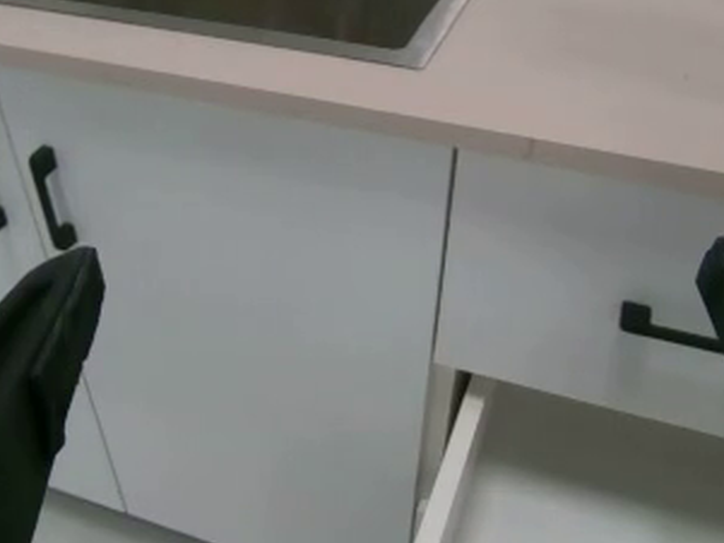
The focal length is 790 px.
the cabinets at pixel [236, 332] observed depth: 70.7 centimetres
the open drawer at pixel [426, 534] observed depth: 58.0 centimetres
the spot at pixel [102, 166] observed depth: 63.9 centimetres
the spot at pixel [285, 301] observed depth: 66.4 centimetres
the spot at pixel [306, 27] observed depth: 95.1 centimetres
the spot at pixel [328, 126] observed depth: 54.8 centimetres
